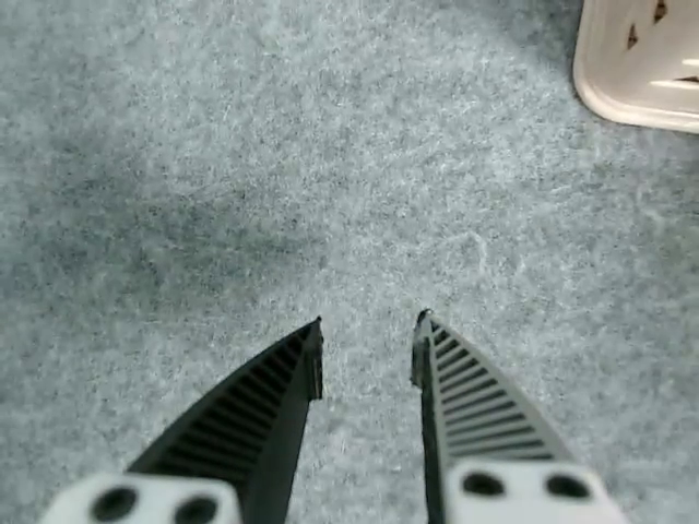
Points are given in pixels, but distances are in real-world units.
Length of the straight line joining point x=499, y=436 and point x=686, y=235?
~0.122 meters
Please identify which of point x=222, y=437 and point x=75, y=186 is nearest the camera.
Point x=222, y=437
Tell me the distance from the camera to point x=435, y=365.
~0.108 meters
What is the true 3D distance from point x=75, y=186 to point x=246, y=168?
~0.065 meters
Is point x=686, y=235 in excess of 0.4 meters from the lens? Return a boolean.
False
